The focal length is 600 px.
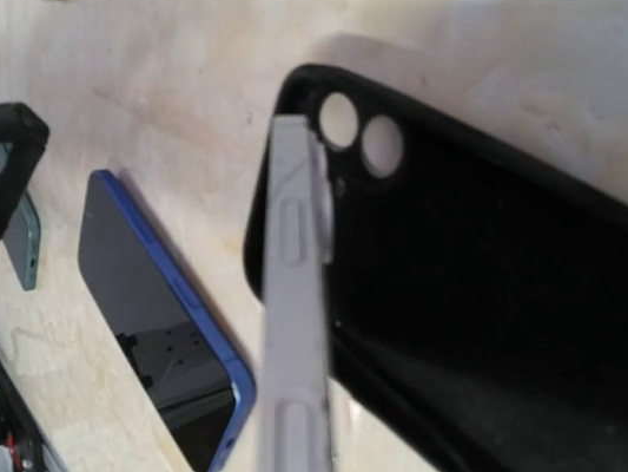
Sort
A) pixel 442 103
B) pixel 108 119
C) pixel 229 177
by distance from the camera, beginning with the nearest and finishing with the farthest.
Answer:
pixel 442 103
pixel 229 177
pixel 108 119

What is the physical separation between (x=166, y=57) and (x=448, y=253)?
0.510ft

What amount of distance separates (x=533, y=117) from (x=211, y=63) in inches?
5.09

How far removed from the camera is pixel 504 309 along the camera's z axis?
5.22 inches

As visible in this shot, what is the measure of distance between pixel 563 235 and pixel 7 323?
1.778ft

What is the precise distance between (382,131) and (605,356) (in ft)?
0.257

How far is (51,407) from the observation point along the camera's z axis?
444 mm

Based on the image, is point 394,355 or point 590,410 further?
point 394,355

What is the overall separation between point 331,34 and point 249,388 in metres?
0.127

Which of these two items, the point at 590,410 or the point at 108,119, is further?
the point at 108,119

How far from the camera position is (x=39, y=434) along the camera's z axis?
1.596 feet

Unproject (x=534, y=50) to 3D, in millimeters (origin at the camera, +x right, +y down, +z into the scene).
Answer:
(48, -40, 123)

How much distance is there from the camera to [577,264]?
118mm

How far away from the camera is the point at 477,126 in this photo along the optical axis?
136 millimetres

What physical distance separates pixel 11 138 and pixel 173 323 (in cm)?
9.9

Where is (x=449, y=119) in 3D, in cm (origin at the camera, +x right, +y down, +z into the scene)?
(3.0, -2.5, 12.8)

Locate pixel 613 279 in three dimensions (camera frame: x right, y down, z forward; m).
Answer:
(0.059, 0.009, 0.112)

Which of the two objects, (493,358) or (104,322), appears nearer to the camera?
(493,358)

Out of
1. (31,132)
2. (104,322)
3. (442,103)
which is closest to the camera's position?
(442,103)

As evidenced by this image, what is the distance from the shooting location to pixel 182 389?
0.245 metres

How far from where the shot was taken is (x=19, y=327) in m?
0.492

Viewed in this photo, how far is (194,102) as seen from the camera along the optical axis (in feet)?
0.739

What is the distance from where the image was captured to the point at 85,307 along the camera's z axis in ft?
1.137
